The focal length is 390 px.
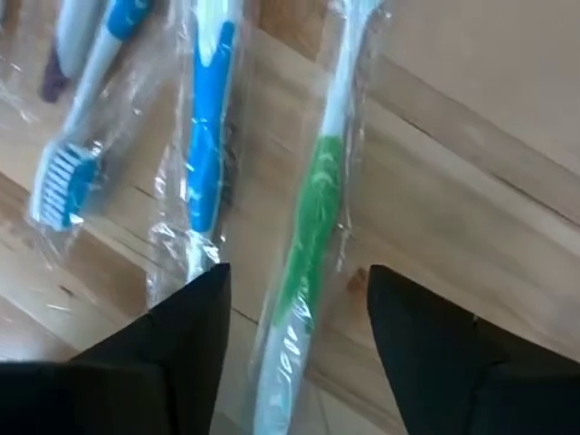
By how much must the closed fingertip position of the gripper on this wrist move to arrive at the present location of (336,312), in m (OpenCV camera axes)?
(0.011, 0.011, 0.021)

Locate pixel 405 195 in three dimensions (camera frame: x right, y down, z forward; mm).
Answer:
(35, -7, 122)

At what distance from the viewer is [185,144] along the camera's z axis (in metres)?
0.125

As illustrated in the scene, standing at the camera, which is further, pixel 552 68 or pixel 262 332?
pixel 262 332

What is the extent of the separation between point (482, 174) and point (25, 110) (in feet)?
0.498

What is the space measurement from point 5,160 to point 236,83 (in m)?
0.089

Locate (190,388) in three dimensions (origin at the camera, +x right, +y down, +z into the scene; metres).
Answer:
(-0.018, 0.031, 0.069)

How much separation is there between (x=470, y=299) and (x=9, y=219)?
16.3cm

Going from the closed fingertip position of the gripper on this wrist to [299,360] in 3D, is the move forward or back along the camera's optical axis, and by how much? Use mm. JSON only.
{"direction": "forward", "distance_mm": 23}

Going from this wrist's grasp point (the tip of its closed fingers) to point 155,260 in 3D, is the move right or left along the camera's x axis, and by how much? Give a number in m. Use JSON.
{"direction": "left", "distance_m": 0.052}

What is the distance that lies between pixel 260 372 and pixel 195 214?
0.062 meters

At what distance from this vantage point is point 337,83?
11.8 centimetres

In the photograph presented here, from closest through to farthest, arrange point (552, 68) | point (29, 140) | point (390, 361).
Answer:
point (390, 361)
point (552, 68)
point (29, 140)

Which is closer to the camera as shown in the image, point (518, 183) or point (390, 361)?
point (390, 361)

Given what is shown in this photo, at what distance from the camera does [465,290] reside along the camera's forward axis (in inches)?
4.91

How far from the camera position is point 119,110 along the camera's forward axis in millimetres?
127

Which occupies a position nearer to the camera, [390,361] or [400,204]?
[390,361]

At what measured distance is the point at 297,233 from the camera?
0.127 metres

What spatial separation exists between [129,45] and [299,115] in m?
0.059

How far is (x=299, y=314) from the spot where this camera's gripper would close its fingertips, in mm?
24

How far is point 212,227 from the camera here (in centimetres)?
12.4

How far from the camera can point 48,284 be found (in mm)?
141

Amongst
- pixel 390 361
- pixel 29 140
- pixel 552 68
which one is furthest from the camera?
pixel 29 140

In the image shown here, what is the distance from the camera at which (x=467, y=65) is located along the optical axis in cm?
11.4

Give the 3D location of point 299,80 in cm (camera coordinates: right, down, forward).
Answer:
(0.3, -4.2, 12.0)

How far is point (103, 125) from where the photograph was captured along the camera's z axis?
5.06 inches

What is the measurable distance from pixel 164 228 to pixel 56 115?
54 millimetres
